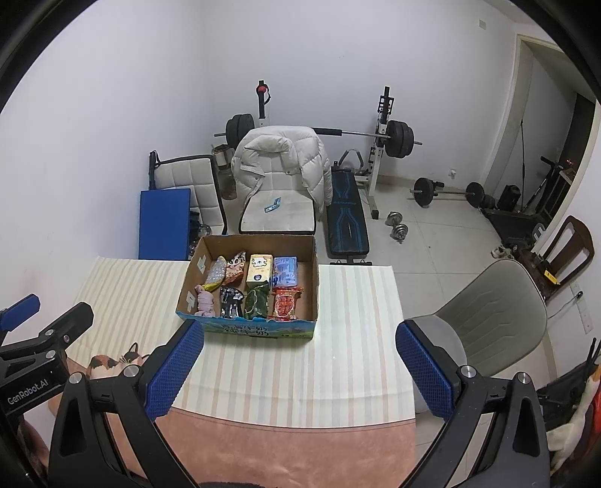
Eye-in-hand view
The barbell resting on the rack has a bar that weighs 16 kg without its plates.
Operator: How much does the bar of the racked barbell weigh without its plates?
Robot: 16 kg
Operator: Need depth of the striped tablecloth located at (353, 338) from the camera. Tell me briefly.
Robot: Roughly 54.7 centimeters from the viewpoint.
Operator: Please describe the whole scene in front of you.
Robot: A table with a pale covering stands in a white-walled room, and on it is an open box of assorted packets. Behind it are a chair with a light padded jacket over it, a weight bench and barbells on a tiled floor. More chairs stand to the right, near a doorway.
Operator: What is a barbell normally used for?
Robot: It is normally used for lifting weights to build strength.
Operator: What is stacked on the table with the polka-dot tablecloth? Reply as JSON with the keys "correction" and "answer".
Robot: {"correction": "The tablecloth is striped, not polka-dot.", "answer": "An open cardboard box holding several packaged items is on it."}
